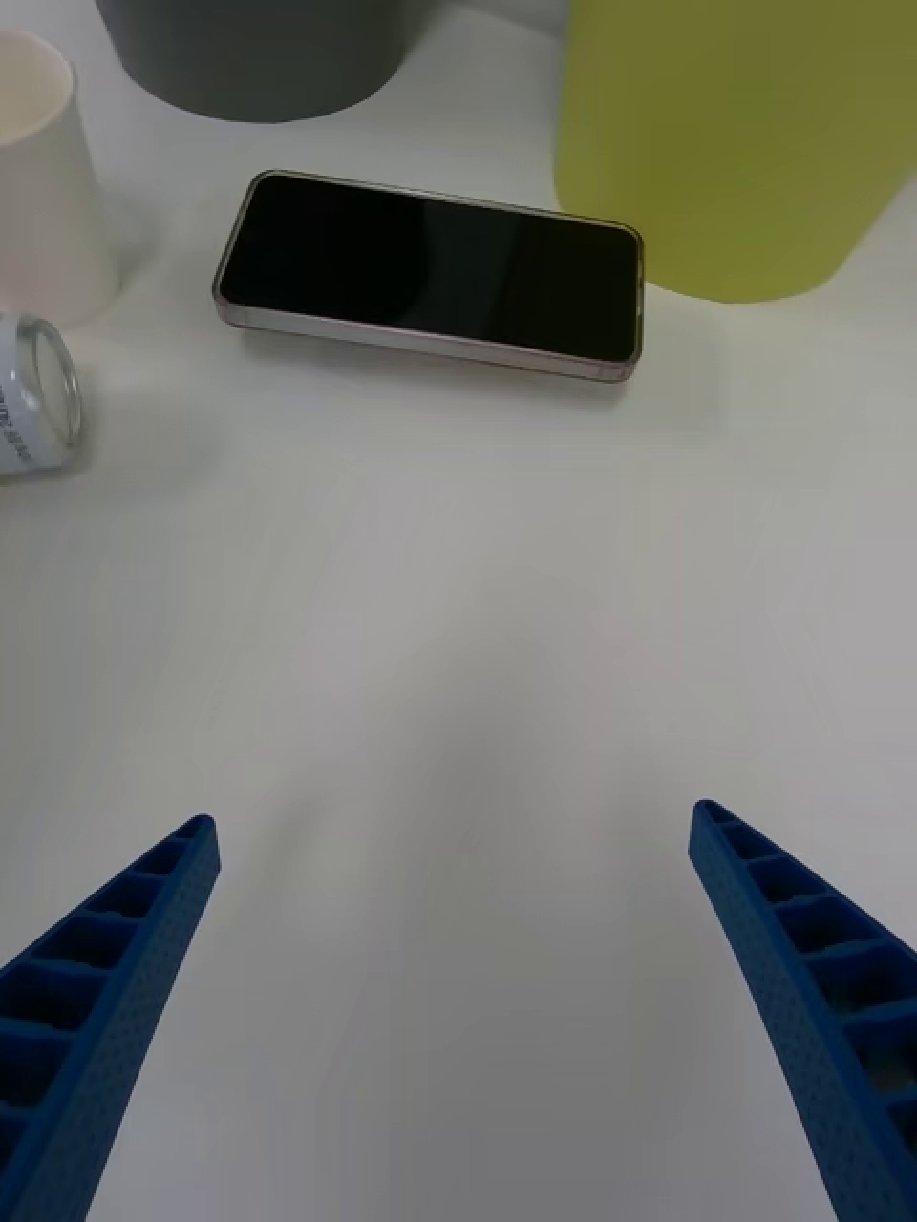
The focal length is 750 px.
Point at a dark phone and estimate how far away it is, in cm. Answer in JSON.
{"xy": [428, 275], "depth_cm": 28.6}
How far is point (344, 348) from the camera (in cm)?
31.7
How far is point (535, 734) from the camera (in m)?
0.250
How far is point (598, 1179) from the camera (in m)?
0.197
